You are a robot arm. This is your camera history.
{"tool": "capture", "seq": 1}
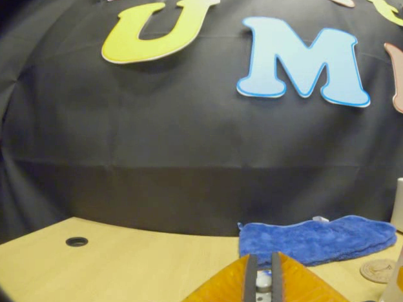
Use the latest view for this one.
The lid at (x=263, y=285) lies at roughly 7.9 centimetres from the camera.
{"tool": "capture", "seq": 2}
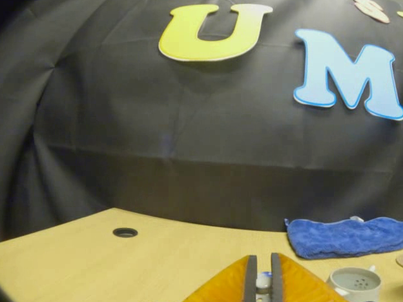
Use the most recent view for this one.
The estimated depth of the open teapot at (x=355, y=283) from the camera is 12.5 centimetres.
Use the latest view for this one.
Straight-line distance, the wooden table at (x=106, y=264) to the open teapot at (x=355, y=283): 33.5 centimetres.
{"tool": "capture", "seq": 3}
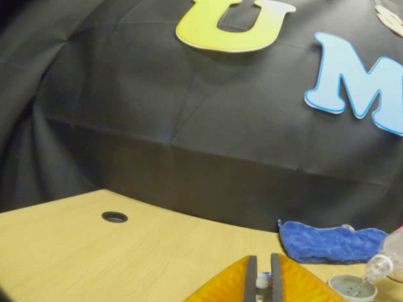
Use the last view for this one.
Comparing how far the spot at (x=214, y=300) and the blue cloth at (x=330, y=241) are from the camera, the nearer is the spot at (x=214, y=300).
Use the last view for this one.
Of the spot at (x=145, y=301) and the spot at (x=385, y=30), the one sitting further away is the spot at (x=385, y=30).
